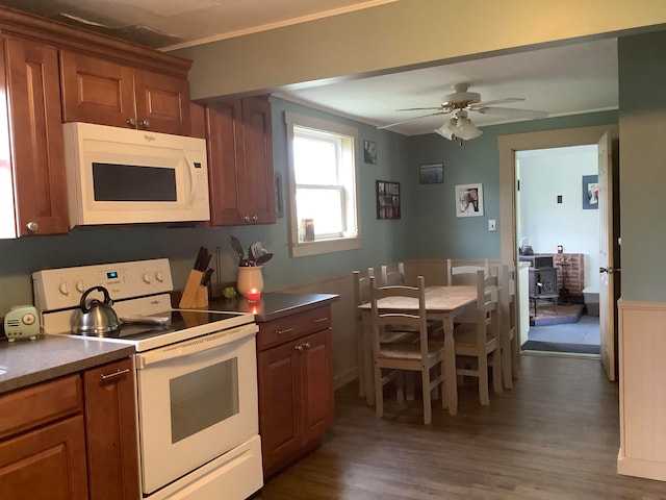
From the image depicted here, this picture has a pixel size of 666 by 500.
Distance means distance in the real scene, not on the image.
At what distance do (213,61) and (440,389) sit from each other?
112 inches

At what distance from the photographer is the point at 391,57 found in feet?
7.84

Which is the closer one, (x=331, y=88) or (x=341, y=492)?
(x=341, y=492)

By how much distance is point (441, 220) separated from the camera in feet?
19.5

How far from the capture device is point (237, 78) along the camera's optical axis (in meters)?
2.77

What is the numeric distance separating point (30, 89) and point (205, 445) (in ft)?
5.32

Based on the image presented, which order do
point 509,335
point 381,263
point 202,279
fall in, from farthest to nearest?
point 381,263, point 509,335, point 202,279

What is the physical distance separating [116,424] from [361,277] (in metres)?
3.05

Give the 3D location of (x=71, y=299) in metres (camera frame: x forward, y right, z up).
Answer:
(2.50, -1.15, -0.22)

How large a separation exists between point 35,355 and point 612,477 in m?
2.72

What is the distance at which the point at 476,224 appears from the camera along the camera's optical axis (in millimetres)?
5742

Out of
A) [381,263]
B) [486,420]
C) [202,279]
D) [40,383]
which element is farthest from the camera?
[381,263]

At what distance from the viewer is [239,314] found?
278cm

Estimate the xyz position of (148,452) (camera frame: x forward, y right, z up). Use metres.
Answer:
(2.23, -0.72, -0.79)

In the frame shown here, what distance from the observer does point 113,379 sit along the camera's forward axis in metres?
2.08

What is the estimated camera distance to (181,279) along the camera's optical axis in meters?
3.21

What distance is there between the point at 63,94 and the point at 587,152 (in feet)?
25.8

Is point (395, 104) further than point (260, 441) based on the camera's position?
Yes

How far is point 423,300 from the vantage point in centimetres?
368

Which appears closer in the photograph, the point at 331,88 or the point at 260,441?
the point at 260,441

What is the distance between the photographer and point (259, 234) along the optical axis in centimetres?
385

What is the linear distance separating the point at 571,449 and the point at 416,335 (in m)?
1.43

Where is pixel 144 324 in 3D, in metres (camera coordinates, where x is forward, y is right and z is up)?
(2.61, -0.87, -0.34)
